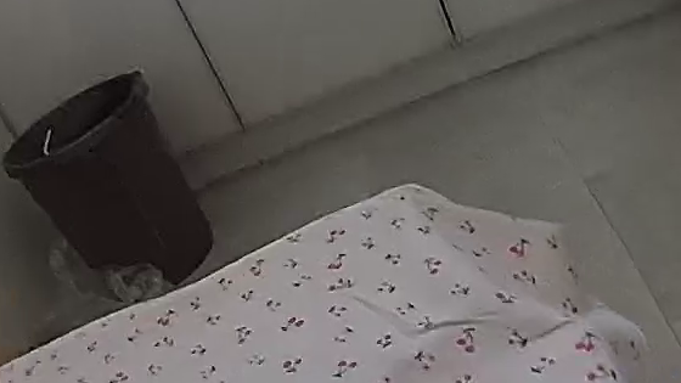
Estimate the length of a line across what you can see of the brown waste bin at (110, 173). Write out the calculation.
Actual size ≈ 21.9 cm
Edges: (54, 225), (179, 163)
Size in pixels = sqrt((179 - 54)^2 + (225 - 163)^2) = 140 px
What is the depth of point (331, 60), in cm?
127.6
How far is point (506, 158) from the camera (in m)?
1.102
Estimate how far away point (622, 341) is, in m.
0.453
